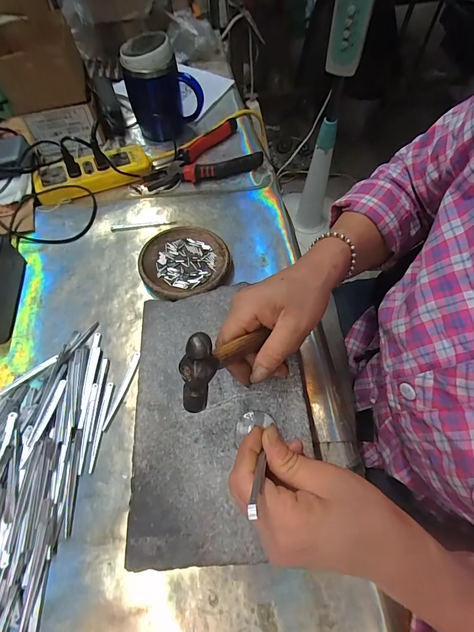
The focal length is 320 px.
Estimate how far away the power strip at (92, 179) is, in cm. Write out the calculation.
Edge pixels: (34, 191), (151, 158)
Actual size parallel to the image plane ~ 19.1 cm
Size in pixels = sqrt((151 - 34)**2 + (191 - 158)**2) = 122 px
Depth = focal length * actual size / size in pixels = 320 * 19.1 / 122 = 50.1 cm
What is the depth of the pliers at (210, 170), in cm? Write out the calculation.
Edge pixels: (143, 186), (236, 127)
Actual size parallel to the image plane ~ 18.5 cm
Size in pixels = sqrt((236 - 143)**2 + (186 - 127)**2) = 110 px
Depth = focal length * actual size / size in pixels = 320 * 18.5 / 110 = 53.8 cm
